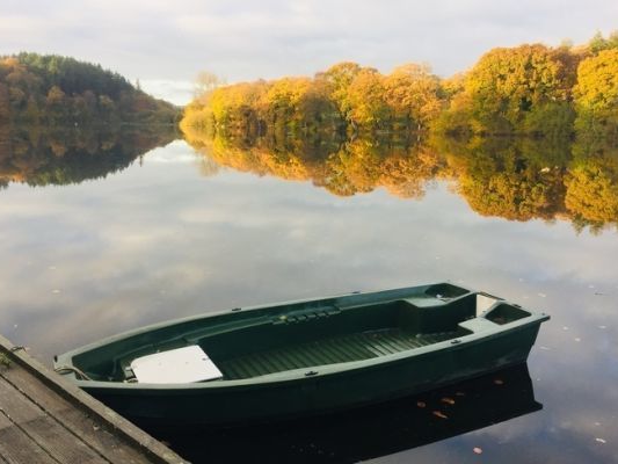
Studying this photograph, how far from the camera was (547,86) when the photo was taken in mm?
67666

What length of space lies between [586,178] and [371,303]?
28451 mm

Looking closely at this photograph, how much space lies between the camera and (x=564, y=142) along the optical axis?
216ft

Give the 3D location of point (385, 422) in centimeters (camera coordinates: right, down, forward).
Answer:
(104, 260, 748)

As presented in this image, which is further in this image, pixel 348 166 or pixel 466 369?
pixel 348 166

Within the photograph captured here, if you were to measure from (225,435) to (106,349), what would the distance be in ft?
6.19

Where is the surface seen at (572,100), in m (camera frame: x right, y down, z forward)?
(32.37, -16.18, 67.05)

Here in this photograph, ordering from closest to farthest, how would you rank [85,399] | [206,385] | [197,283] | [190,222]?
[85,399], [206,385], [197,283], [190,222]

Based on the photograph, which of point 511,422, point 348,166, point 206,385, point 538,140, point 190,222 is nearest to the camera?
point 206,385

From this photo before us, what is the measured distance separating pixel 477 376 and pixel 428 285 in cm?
203

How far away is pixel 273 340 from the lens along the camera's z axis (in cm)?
847

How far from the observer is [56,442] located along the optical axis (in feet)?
15.5

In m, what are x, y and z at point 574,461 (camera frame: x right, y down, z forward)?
(3.31, 2.86, 6.80)

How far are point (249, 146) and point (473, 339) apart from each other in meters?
58.8

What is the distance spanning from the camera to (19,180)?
97.3 ft

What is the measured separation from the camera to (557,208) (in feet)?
77.8

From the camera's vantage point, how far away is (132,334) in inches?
294

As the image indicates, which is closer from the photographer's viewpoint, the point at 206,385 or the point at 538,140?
the point at 206,385

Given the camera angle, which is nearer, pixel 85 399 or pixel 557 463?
pixel 85 399

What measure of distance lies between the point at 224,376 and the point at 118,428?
3.09 metres

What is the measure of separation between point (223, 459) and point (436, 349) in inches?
122

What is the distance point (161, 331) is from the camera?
7.74m

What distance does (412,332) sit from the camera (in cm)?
936
